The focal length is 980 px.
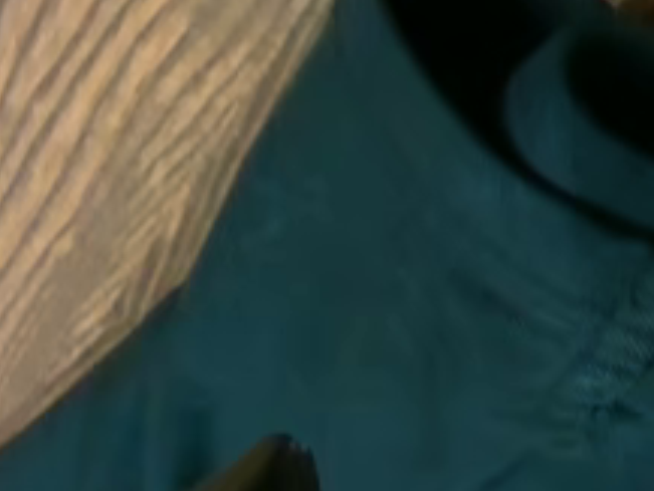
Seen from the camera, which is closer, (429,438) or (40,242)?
(429,438)

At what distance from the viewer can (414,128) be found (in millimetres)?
168

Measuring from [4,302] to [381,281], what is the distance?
6.14 inches

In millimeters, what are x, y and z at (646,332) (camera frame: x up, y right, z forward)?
(-16, 55, 165)

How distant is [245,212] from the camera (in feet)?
0.71

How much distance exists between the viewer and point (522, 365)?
188 millimetres

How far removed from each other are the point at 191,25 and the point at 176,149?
3.5cm

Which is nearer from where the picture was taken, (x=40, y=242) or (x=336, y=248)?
(x=336, y=248)

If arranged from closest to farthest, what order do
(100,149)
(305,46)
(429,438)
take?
(305,46) < (429,438) < (100,149)

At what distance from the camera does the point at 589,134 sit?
0.15m

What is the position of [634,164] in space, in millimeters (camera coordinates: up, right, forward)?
(12, 48, 148)

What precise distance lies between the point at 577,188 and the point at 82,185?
13.8 cm

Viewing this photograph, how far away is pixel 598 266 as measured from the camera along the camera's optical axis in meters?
0.16

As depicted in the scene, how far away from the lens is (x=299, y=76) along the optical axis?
18.9 centimetres

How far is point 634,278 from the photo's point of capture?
0.523 ft

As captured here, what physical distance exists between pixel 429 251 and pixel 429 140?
0.086ft

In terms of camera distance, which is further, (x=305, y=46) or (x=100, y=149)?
(x=100, y=149)

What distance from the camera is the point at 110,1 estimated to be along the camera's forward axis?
0.686 ft

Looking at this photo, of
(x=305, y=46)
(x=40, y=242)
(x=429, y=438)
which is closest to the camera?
(x=305, y=46)

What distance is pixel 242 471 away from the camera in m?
0.09

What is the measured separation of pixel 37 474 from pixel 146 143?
0.576 ft

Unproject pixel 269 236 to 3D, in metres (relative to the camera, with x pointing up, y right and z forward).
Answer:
(0.002, -0.011, 0.213)

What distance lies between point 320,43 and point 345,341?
6.8 cm
